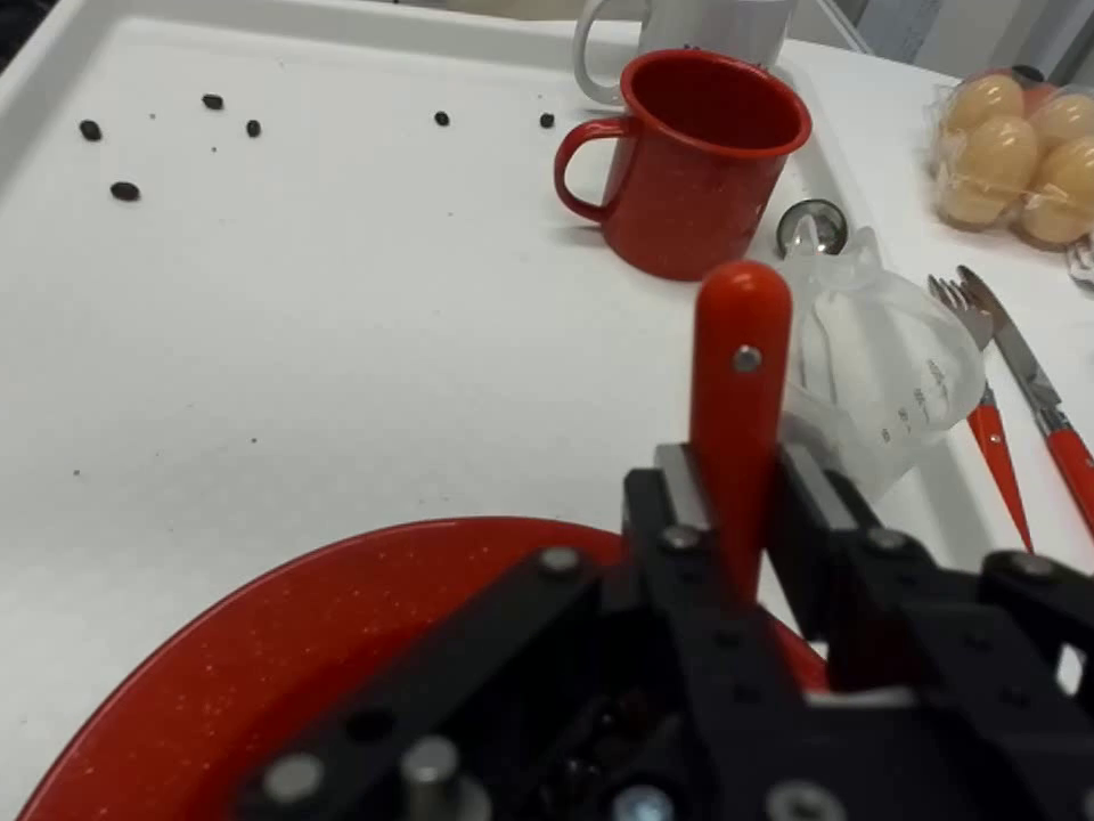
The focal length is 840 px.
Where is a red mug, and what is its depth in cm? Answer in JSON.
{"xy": [695, 171], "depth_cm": 36.7}
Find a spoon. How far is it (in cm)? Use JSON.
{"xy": [742, 354], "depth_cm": 15.1}
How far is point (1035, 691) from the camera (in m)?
0.090
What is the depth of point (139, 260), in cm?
37.0
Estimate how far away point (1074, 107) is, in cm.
47.4
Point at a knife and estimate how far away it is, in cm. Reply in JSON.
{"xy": [1088, 479], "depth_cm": 36.5}
